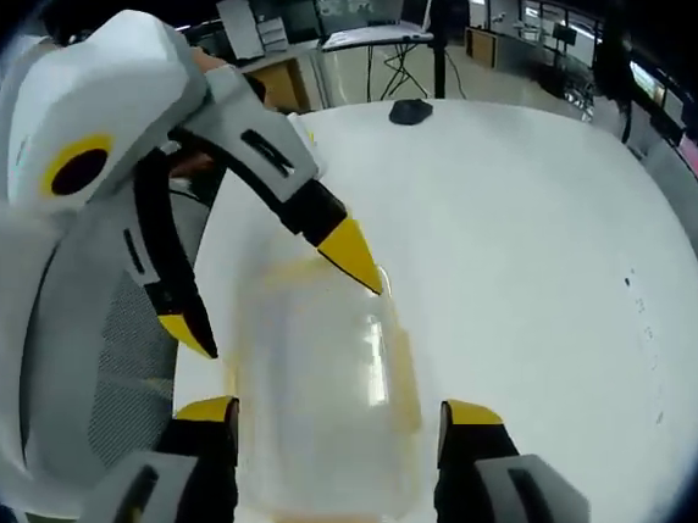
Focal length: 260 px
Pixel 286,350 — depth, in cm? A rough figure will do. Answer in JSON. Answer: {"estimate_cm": 22}
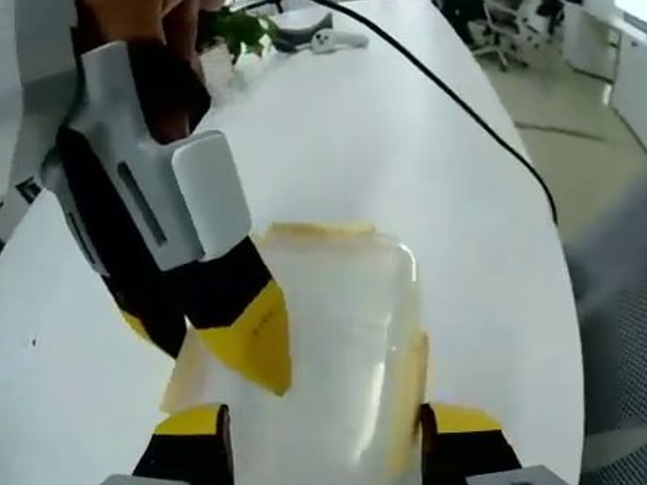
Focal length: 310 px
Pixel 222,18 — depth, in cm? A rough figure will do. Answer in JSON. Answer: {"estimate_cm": 46}
